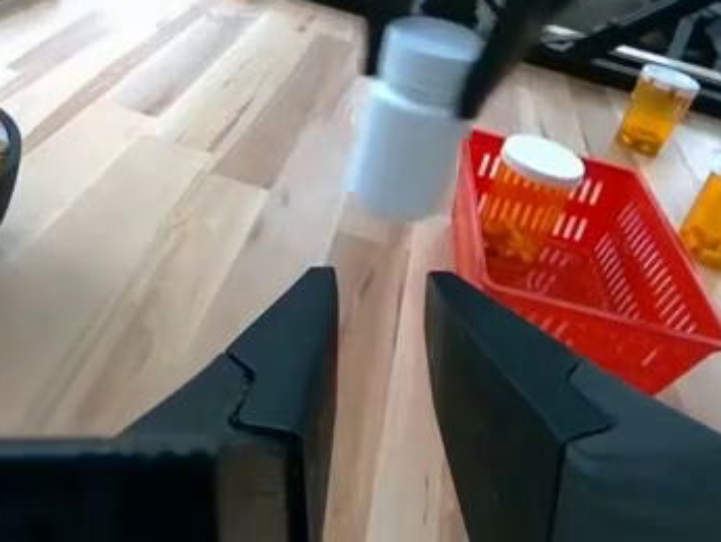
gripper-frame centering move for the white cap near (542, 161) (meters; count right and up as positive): [0.102, -0.052]
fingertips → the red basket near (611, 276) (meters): 0.315
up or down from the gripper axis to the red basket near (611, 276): down
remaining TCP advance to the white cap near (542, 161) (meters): 0.243
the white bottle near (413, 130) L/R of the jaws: right
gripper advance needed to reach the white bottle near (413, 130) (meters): 0.135
